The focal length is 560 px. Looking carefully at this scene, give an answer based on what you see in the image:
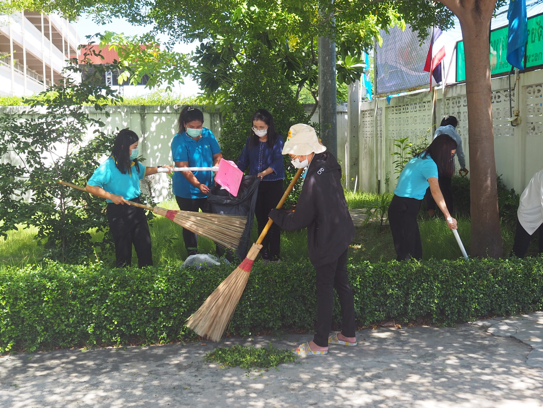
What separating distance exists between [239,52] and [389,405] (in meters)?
6.73

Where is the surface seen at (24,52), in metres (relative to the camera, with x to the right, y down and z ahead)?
(-12.00, -7.37, 27.15)

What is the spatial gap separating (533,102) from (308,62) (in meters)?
4.08

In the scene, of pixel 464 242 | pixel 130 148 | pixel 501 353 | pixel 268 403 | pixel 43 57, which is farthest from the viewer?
pixel 43 57

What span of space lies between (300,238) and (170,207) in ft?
13.1

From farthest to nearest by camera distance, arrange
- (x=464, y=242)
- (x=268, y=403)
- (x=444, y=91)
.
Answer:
(x=444, y=91)
(x=464, y=242)
(x=268, y=403)

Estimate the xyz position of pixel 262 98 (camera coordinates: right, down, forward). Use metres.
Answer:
(-0.12, -1.41, 7.51)

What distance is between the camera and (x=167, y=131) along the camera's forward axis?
38.1 ft

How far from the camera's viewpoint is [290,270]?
15.5 ft

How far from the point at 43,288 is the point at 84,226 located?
1.27 m

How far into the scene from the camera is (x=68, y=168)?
551 centimetres

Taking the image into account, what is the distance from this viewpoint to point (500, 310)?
5.03 meters

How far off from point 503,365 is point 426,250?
9.07 ft

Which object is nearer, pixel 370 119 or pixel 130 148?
pixel 130 148

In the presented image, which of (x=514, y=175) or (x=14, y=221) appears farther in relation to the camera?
(x=514, y=175)

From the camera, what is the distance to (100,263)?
5059 millimetres

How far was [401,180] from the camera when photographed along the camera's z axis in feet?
17.8

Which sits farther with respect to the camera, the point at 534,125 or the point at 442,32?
the point at 442,32

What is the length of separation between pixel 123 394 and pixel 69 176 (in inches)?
107

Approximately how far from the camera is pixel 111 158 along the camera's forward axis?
16.7ft

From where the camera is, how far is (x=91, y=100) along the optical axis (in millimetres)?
5918

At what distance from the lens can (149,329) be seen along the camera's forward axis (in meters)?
4.45

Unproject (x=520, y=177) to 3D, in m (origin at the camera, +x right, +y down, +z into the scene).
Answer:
(3.43, -0.36, 7.77)
